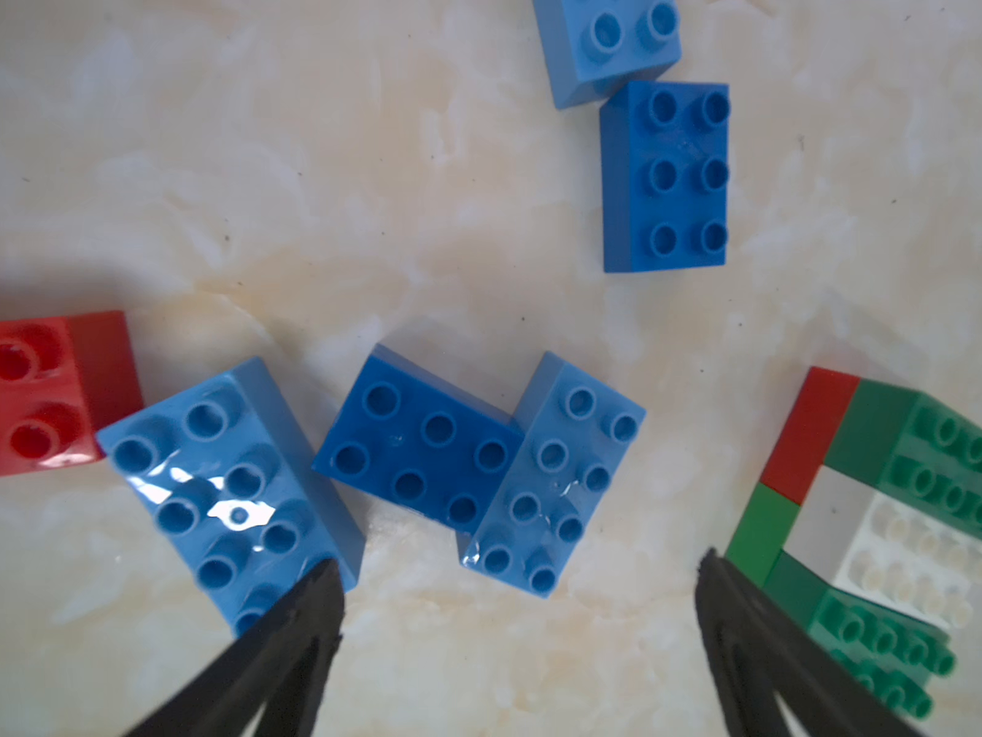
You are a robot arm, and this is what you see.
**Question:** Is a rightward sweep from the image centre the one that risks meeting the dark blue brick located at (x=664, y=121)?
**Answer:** Yes.

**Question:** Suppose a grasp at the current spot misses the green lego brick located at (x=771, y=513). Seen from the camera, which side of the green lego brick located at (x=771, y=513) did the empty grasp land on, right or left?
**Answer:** Left.

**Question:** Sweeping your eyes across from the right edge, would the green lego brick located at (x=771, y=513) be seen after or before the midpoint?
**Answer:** Before.

